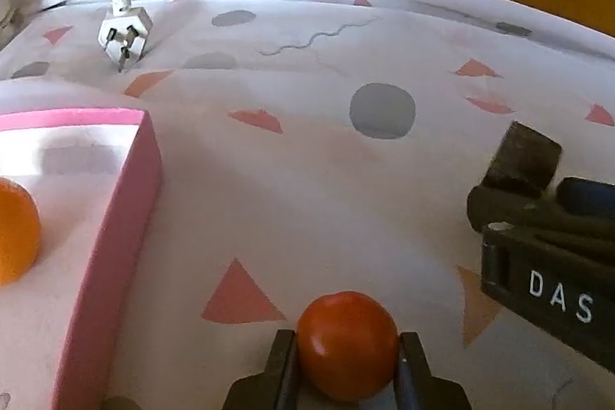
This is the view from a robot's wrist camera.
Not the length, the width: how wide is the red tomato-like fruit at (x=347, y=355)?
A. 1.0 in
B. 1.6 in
A.
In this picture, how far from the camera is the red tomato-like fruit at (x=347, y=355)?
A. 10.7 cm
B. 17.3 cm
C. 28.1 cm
A.
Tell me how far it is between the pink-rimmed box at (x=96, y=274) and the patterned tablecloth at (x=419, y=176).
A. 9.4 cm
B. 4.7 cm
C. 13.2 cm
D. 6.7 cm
C.
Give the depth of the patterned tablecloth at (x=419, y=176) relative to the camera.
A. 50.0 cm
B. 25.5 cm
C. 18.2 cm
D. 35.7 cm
C.
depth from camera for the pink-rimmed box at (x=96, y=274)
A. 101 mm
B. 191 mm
A.
